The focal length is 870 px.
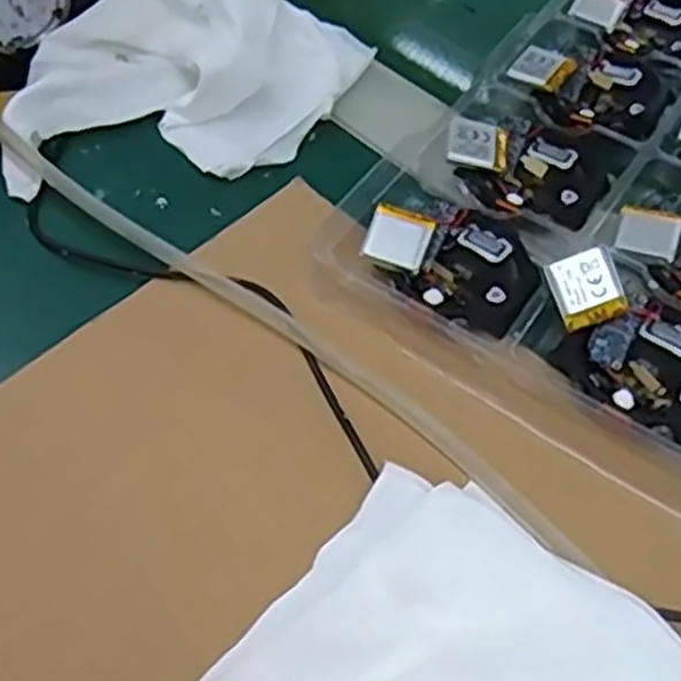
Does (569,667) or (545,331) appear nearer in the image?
(569,667)

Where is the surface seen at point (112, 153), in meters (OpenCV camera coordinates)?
(-0.095, -0.078, 0.359)

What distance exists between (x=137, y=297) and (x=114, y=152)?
0.082 m

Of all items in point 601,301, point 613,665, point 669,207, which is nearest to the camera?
point 613,665

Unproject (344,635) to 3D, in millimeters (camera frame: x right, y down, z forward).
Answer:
(1, 78, 237)

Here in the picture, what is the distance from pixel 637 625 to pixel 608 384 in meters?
0.077

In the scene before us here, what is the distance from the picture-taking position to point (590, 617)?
0.778ft

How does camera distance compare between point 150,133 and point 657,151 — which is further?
point 150,133

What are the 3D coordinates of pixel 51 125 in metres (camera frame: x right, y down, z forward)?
(-0.119, -0.089, 0.354)

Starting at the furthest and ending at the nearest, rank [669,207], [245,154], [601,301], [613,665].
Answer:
1. [245,154]
2. [669,207]
3. [601,301]
4. [613,665]

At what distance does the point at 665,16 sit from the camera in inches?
15.83

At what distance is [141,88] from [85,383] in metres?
0.146

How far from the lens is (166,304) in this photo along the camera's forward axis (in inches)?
12.27

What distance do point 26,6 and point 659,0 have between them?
0.955 ft

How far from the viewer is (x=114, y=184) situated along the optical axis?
1.149ft

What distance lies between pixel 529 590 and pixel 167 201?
0.656 feet

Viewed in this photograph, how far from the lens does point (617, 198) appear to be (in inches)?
12.60

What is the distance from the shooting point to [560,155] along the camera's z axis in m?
0.344

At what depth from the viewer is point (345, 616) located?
0.239m

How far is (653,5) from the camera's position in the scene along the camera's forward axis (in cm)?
40.4

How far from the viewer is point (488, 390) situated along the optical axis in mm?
294

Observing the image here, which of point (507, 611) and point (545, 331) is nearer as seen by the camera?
point (507, 611)
